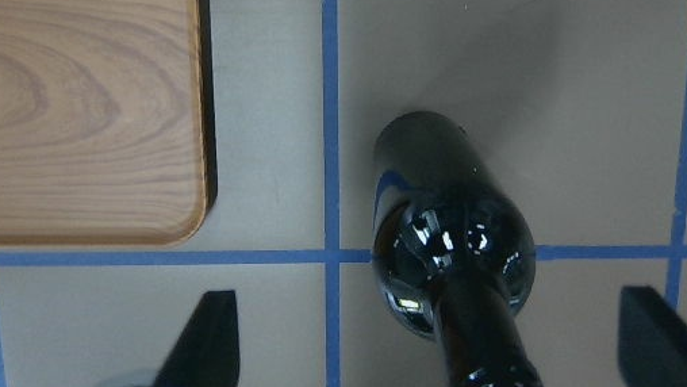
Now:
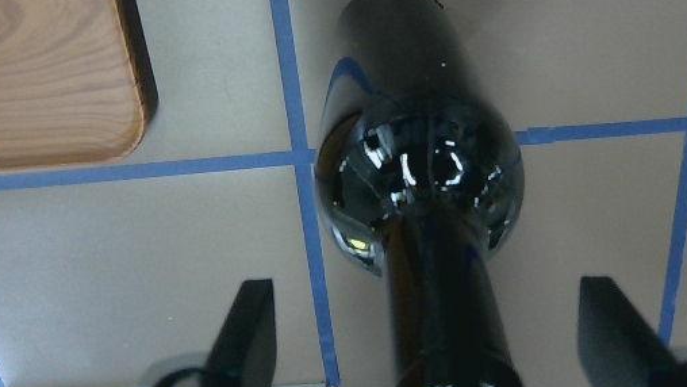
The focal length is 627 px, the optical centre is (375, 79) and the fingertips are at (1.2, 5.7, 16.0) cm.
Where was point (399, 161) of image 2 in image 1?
[441, 238]
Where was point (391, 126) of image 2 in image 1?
[435, 211]
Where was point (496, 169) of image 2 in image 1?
[515, 254]
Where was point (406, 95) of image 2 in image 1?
[444, 190]
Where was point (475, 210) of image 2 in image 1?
[502, 274]
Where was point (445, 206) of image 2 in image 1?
[479, 267]
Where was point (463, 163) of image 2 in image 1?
[491, 240]
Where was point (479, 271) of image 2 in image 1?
[508, 319]
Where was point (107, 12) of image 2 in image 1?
[189, 117]
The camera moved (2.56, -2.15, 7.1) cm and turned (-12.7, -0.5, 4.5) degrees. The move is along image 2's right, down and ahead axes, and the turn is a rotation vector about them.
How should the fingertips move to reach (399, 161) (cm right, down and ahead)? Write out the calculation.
Same point in image 1: (441, 238)
Lens distortion: small
Without the rotation = (441, 238) rotated by (12.7, 0.5, -4.5) degrees = (451, 90)
Parallax in y = 90 - 161 = -71 px
Pixels from centre = 90 - 79 = 11 px
Depth = (focal length × move down - pixels from centre × move ahead) / parallax = (627 × (-2.15) - 11 × 7.1) / (-71) = (-1348.05 - 78.1) / (-71) = -1426.15 / (-71) = 20.1 cm
Right of the camera = (x - centre x) × depth / focal length = (399 - 375) × 20.1 / 627 = 0.8 cm
Down from the camera = (y - centre y) × depth / focal length = (161 - 79) × 20.1 / 627 = 2.6 cm
Offset = (right, down, depth) - fingertips = (0.8, 2.6, 20.1) - (1.2, 5.7, 16.0) = (-0.4, -3.1, 4.1) cm
Is that point where the fingertips would close? no
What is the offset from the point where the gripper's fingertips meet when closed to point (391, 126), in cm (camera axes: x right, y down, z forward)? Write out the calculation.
Same point in image 1: (435, 211)
Lens distortion: small
Without the rotation = (435, 211) rotated by (12.7, 0.5, -4.5) degrees = (444, 65)
Parallax in y = 65 - 126 = -61 px
Pixels from centre = 65 - 79 = -14 px
Depth = (focal length × move down - pixels from centre × move ahead) / parallax = (627 × (-2.15) - (-14) × 7.1) / (-61) = (-1348.05 - (-99.4)) / (-61) = -1248.65 / (-61) = 20.5 cm
Right of the camera = (x - centre x) × depth / focal length = (391 - 375) × 20.5 / 627 = 0.5 cm
Down from the camera = (y - centre y) × depth / focal length = (126 - 79) × 20.5 / 627 = 1.5 cm
Offset = (right, down, depth) - fingertips = (0.5, 1.5, 20.5) - (1.2, 5.7, 16.0) = (-0.7, -4.2, 4.5) cm
Is that point where the fingertips would close? no
